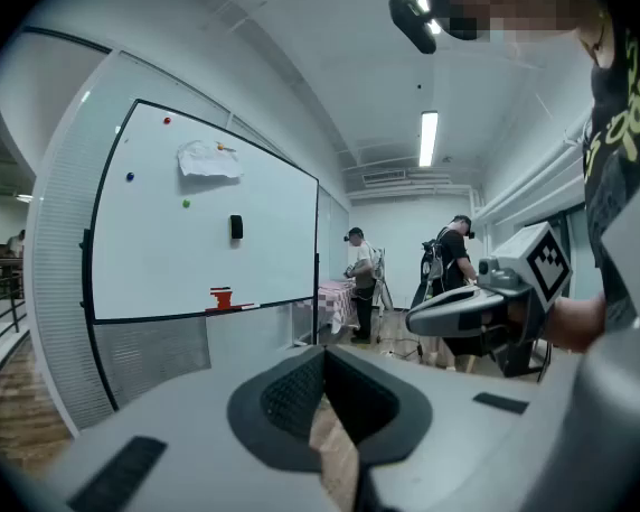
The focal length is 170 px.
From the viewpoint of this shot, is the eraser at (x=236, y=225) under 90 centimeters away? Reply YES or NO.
YES
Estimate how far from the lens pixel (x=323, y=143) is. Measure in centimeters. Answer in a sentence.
The camera sees pixel (x=323, y=143) at a depth of 289.0 centimeters.
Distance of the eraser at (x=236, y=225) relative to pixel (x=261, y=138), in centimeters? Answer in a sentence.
From pixel (x=261, y=138) to the eraser at (x=236, y=225) it is 138.0 centimeters.
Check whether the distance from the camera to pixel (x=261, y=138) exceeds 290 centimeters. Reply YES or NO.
NO
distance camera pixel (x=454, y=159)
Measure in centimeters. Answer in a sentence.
The estimated depth of pixel (x=454, y=159) from the camera is 285.1 centimeters.
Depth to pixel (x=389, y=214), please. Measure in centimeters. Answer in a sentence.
The depth of pixel (x=389, y=214) is 415.2 centimeters.
